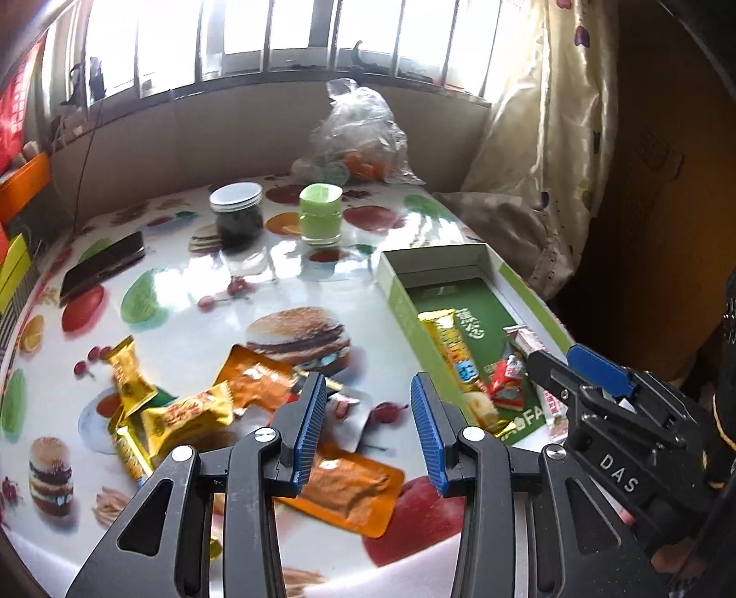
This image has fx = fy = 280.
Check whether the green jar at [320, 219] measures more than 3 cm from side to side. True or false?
True.
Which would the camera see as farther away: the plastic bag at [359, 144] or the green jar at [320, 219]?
The plastic bag.
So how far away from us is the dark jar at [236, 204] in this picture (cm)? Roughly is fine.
Around 30 cm.
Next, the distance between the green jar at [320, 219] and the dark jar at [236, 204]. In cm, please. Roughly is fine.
Around 11 cm.
